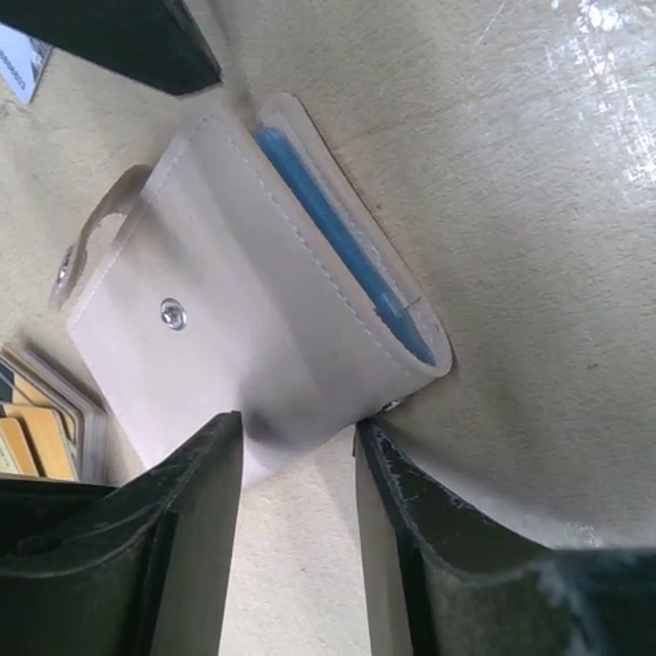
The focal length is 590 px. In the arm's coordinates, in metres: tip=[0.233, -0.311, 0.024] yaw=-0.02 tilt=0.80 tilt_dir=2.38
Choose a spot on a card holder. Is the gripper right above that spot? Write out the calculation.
Card holder: at (252, 310)
Spot straight below the gripper: (296, 429)
Gap right in the picture ≈ -0.007 m
Gap up in the picture ≈ 0.032 m
Picture right, in the arm's axes = (cos(yaw), sin(yaw)) = (cos(-0.02), sin(-0.02)) = (1.000, -0.020)
Picture up, in the arm's axes = (-sin(yaw), cos(yaw)) = (0.020, 1.000)
Move = gap right * picture right + gap up * picture up = -0.007 * (1.000, -0.020) + 0.032 * (0.020, 1.000) = (-0.006, 0.032) m
New position = tip + move = (0.233, -0.311) + (-0.006, 0.032) = (0.227, -0.279) m
Length of the move = sqrt((-0.006)^2 + 0.032^2) = 0.033 m
Lined up (within 0.02 m)? 0.033 >= 0.02, so no
